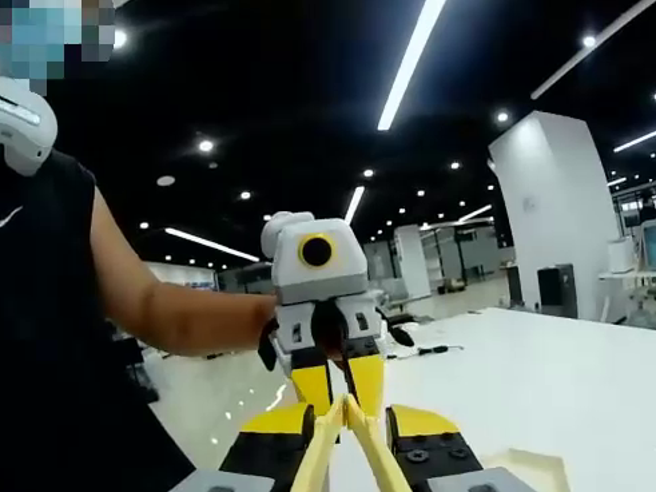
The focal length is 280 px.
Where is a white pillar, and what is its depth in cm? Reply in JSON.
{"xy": [412, 256], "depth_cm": 552.1}
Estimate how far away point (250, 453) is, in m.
0.069
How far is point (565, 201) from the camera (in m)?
2.119
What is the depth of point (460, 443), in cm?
7.1
